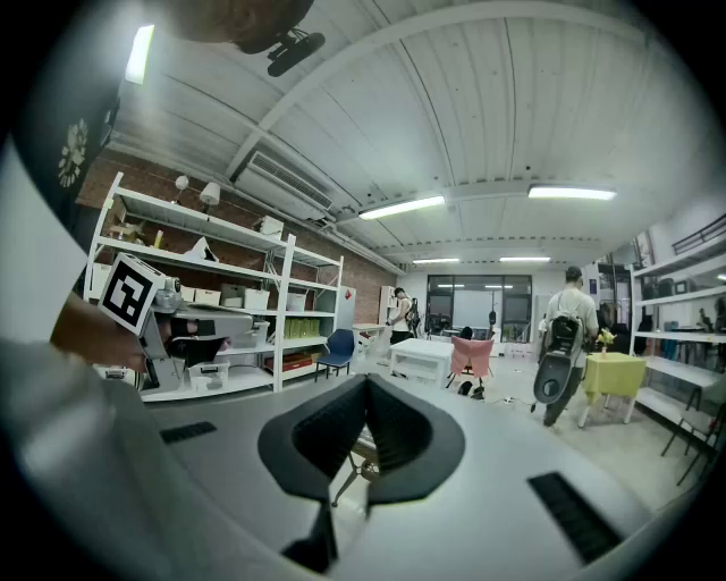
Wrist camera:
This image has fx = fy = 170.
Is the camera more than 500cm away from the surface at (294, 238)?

no

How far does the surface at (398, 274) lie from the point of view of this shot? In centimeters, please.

The surface at (398, 274) lies at roughly 597.6cm from the camera.

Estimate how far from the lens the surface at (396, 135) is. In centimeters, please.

The camera sees the surface at (396, 135) at a depth of 138.6cm.

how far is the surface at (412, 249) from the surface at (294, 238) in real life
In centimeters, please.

Measured in 3D, the distance from the surface at (294, 238) to the surface at (412, 249) is 302.2cm.

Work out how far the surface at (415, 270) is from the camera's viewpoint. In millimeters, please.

The surface at (415, 270) is at a depth of 6044mm.

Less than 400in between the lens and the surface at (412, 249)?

yes

